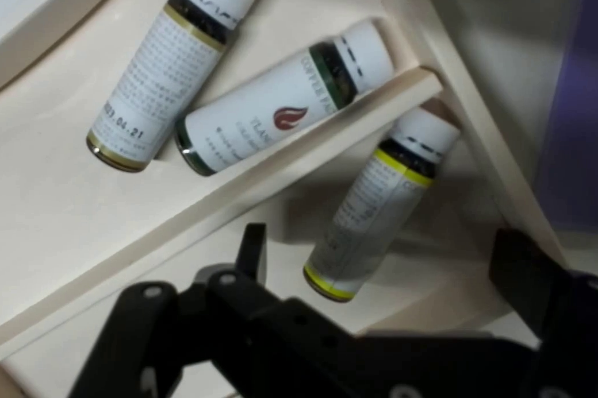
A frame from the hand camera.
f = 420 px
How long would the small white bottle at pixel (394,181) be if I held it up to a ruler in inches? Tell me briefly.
It comes to about 3.0 in.
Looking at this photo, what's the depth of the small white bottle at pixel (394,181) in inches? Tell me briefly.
Somewhere near 5.7 in.
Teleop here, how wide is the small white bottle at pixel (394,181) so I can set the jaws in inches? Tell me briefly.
0.9 in, roughly.
